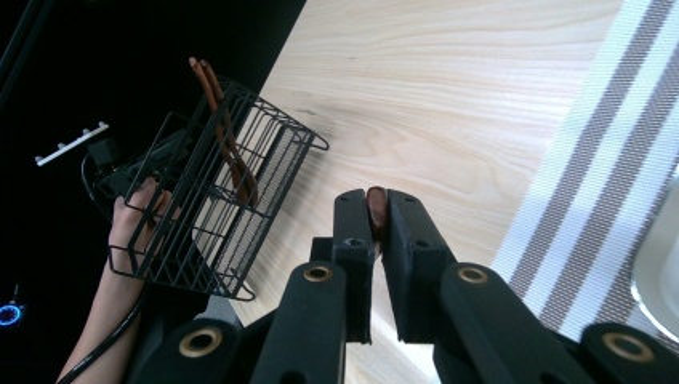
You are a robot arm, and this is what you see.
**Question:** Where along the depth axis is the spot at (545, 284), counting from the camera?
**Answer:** 0.199 metres

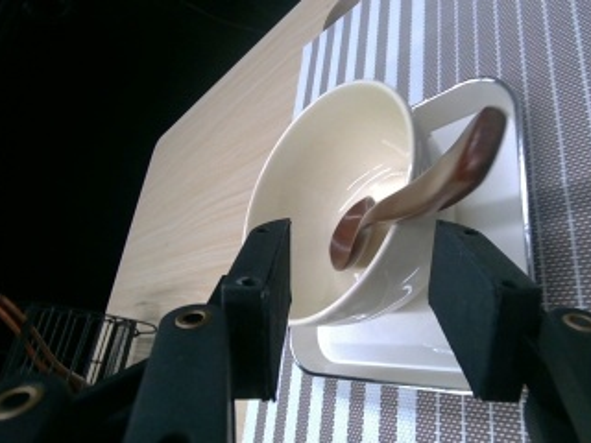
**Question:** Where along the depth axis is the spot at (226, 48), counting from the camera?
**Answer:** 1.568 metres

